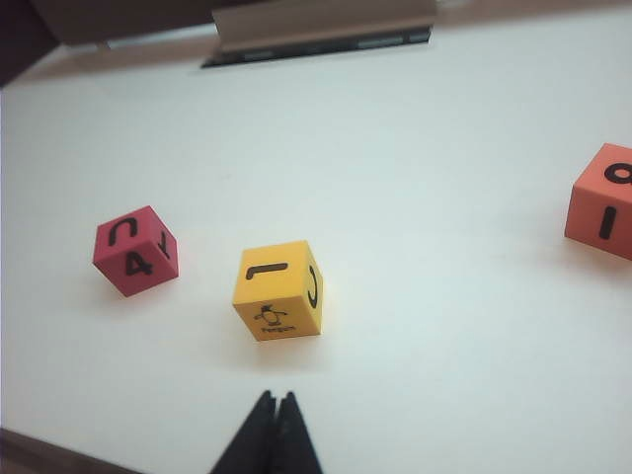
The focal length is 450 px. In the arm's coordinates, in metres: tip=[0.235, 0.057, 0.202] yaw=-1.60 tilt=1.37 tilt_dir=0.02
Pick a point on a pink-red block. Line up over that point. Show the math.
Pink-red block: at (136, 250)
Spot straight below the gripper: below the picture
Offset right in the picture ≈ -0.188 m
Offset up in the picture ≈ 0.220 m
Picture right, in the arm's axes = (cos(yaw), sin(yaw)) = (cos(-1.60), sin(-1.60)) = (-0.029, -1.000)
Picture up, in the arm's axes = (-sin(yaw), cos(yaw)) = (1.000, -0.029)
Move = offset right × picture right + offset up × picture up = -0.188 × (-0.029, -1.000) + 0.220 × (1.000, -0.029) = (0.225, 0.182) m
Goal = tip + move = (0.235, 0.057) + (0.225, 0.182) = (0.460, 0.239) m
Length of the move = √(0.225² + 0.182²) = 0.289 m
Lined up before moving (within 0.02 m)? 0.289 ≥ 0.02, so no
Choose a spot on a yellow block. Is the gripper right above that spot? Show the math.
Yellow block: at (278, 290)
Spot straight below the gripper: below the picture
Offset right in the picture ≈ -0.055 m
Offset up in the picture ≈ 0.149 m
Picture right, in the arm's axes = (cos(yaw), sin(yaw)) = (cos(-1.60), sin(-1.60)) = (-0.029, -1.000)
Picture up, in the arm's axes = (-sin(yaw), cos(yaw)) = (1.000, -0.029)
Move = offset right × picture right + offset up × picture up = -0.055 × (-0.029, -1.000) + 0.149 × (1.000, -0.029) = (0.151, 0.051) m
Goal = tip + move = (0.235, 0.057) + (0.151, 0.051) = (0.386, 0.108) m
Length of the move = √(0.151² + 0.051²) = 0.159 m
Lined up (within 0.02 m)? 0.159 ≥ 0.02, so no
